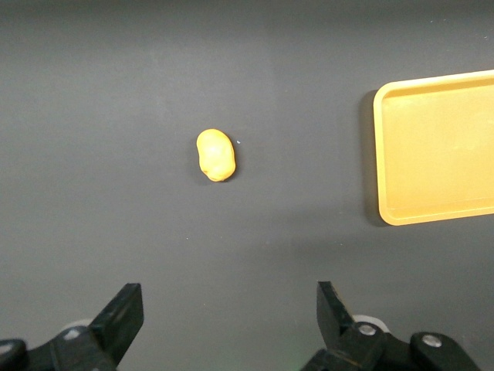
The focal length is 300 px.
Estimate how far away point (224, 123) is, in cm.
55.9
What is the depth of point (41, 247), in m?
0.591
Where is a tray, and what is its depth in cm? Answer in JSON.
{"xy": [434, 121], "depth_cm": 55.7}
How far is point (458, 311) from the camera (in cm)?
62.4
